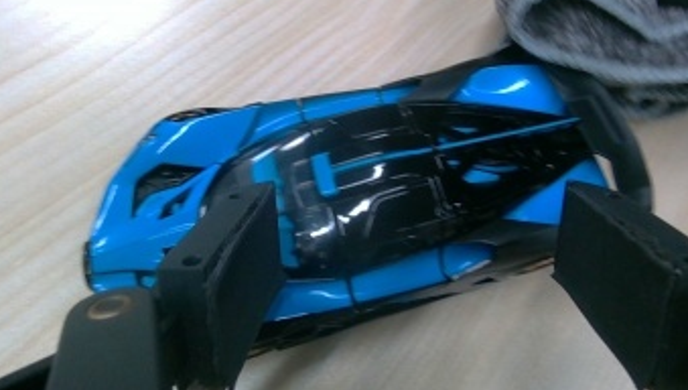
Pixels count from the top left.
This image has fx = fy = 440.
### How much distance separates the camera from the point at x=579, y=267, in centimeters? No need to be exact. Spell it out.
Eight centimetres

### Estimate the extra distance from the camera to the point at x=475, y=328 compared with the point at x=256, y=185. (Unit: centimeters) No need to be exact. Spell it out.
Four centimetres

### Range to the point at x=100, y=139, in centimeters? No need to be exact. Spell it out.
Fifteen centimetres

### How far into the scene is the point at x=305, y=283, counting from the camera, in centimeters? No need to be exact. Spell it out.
Eleven centimetres

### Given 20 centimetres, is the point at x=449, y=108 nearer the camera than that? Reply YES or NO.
YES

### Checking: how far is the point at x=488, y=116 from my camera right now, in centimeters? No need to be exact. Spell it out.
Twelve centimetres

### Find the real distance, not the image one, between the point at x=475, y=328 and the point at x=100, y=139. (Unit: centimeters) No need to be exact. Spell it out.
Thirteen centimetres

